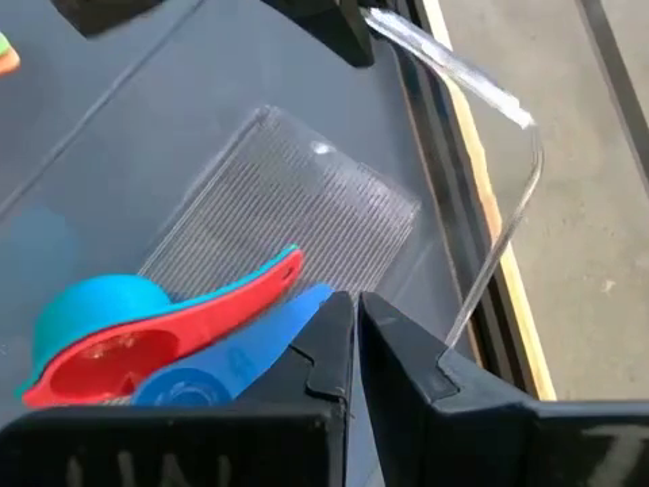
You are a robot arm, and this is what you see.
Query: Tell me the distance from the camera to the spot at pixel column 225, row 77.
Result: ~256 mm.
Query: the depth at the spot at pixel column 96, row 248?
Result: ~226 mm.
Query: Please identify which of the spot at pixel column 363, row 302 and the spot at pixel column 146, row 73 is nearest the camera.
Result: The spot at pixel column 363, row 302.
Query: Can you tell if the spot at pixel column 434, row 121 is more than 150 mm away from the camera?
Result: Yes.
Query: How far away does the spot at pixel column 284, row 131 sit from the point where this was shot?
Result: ~252 mm.
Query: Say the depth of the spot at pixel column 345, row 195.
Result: ~249 mm.
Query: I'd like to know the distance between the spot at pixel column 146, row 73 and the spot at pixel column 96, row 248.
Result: ~106 mm.
